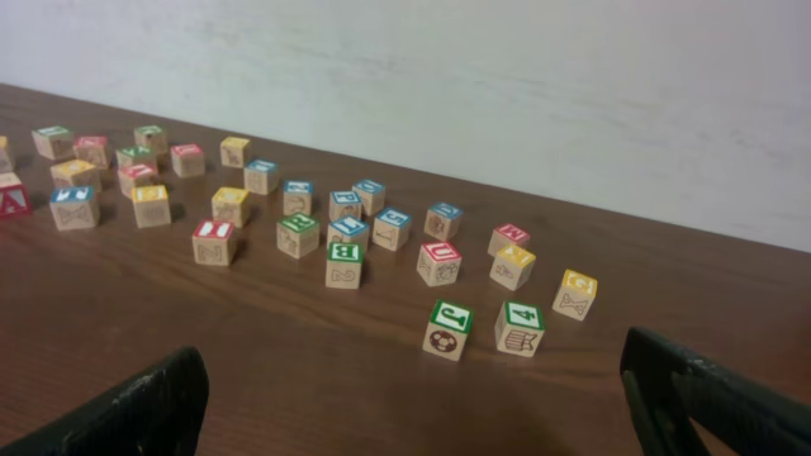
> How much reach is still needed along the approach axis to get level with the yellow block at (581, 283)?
25.3 centimetres along the approach axis.
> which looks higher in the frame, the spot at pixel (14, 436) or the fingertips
In the frame, the fingertips appear higher than the spot at pixel (14, 436).
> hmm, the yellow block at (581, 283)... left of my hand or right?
Should be right.
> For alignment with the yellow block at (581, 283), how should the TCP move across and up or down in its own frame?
Shift 16.5 centimetres right and 13.5 centimetres down.
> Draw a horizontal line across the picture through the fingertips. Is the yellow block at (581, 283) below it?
No.
